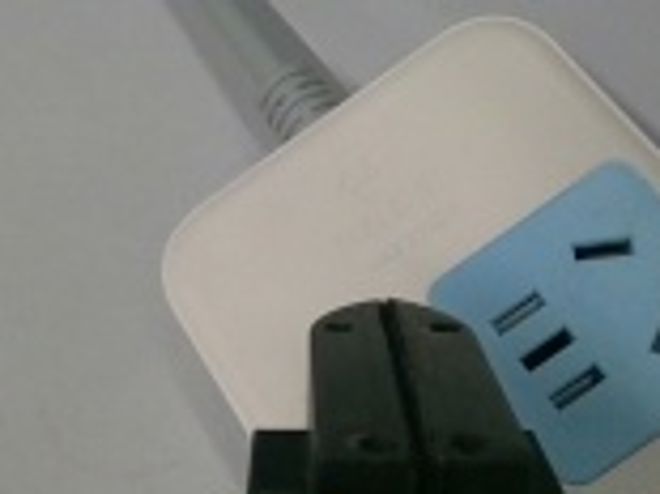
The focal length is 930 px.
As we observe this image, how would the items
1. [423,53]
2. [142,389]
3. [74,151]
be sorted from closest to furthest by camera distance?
[423,53] < [142,389] < [74,151]

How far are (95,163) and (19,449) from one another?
58 mm

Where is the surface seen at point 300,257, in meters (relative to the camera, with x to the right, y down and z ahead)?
(-0.005, 0.002, 0.138)

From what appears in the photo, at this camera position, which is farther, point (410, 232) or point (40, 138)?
point (40, 138)

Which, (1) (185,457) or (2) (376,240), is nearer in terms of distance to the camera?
(2) (376,240)

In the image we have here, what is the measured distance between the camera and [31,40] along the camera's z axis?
201 millimetres

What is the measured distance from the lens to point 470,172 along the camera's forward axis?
13.6 cm

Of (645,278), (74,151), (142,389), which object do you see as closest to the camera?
(645,278)

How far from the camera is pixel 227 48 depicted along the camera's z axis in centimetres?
18.8

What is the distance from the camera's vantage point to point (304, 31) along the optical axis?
18.6 cm

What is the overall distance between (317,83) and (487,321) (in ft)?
0.180

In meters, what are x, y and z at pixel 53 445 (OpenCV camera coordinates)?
(-0.051, 0.037, 0.167)

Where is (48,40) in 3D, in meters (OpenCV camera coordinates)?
(-0.061, -0.044, 0.200)

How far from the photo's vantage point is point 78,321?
6.87 inches

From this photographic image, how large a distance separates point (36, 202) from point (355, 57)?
0.070 m

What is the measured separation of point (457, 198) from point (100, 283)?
2.99 inches

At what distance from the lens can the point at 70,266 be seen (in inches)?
7.05

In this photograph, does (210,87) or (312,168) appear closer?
(312,168)

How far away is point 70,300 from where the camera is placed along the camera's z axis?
17.6 centimetres

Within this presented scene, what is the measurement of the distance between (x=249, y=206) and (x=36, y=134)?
2.82 inches

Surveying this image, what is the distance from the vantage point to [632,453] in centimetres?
11.8

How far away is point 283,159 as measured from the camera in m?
0.144
